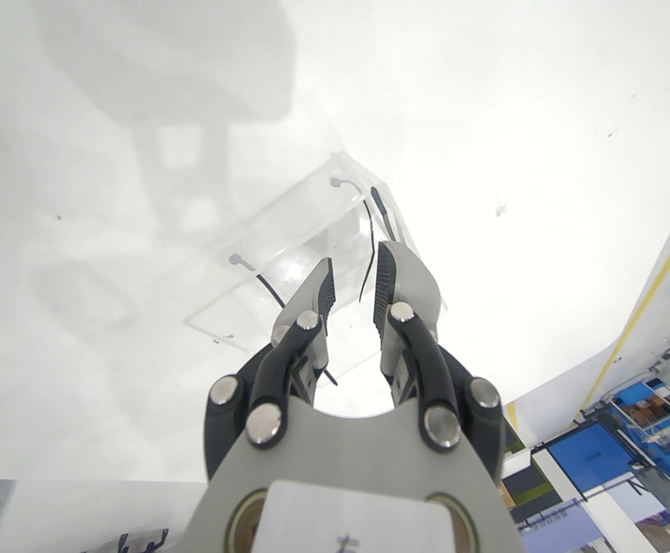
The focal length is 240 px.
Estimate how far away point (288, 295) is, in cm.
15.1
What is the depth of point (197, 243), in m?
0.116
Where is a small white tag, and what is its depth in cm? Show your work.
Position in the image: (303, 517)
Edge pixels: (261, 516), (450, 516)
Size in the image = 450 - 261 = 189 px
True size ≈ 3.6 cm
Depth = focal length · true size / size in the image = 240 · 3.6 / 189 = 4.6 cm
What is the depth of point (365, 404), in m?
0.278
